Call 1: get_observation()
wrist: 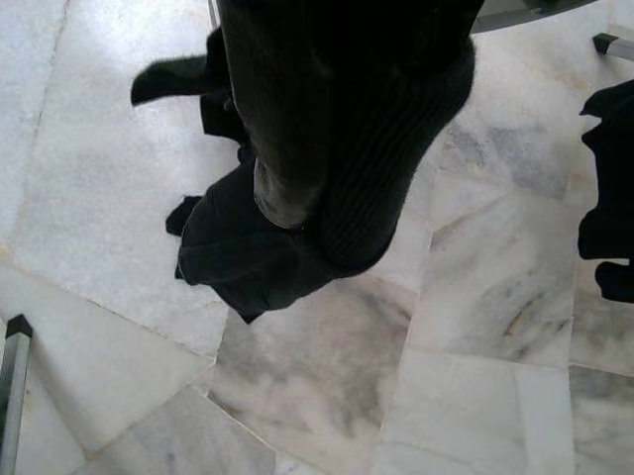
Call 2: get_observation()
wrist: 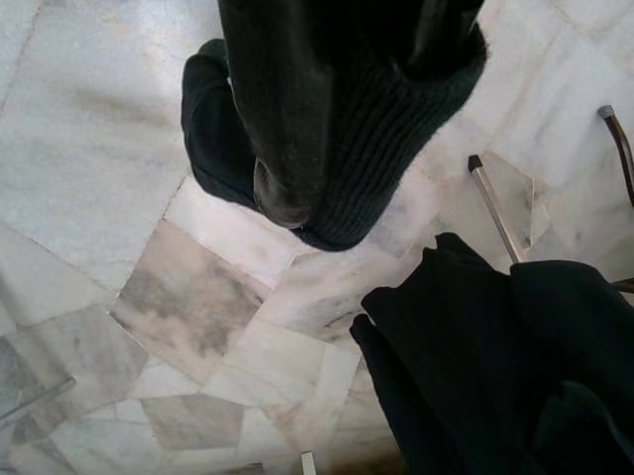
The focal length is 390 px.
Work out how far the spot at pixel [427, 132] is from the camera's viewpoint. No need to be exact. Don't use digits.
Seven centimetres
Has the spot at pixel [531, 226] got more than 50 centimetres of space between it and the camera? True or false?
True
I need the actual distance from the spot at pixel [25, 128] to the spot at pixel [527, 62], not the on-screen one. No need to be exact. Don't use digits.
Ninety-nine centimetres
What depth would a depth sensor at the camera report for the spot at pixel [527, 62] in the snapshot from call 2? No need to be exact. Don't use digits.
Eighty-three centimetres
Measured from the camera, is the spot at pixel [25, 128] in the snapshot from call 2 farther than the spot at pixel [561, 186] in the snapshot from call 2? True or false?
False
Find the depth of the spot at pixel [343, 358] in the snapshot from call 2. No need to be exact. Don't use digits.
One hundred fourteen centimetres
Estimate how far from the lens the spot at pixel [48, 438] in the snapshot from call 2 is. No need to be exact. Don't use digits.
One hundred eight centimetres
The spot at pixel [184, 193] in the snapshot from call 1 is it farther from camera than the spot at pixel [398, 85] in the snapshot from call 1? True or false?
True
